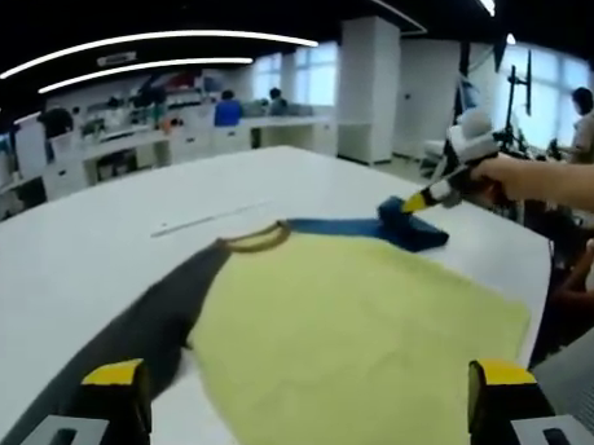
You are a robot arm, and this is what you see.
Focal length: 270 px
pixel of the white table ... (77, 268)
blue sleeve position in the image ... (400, 228)
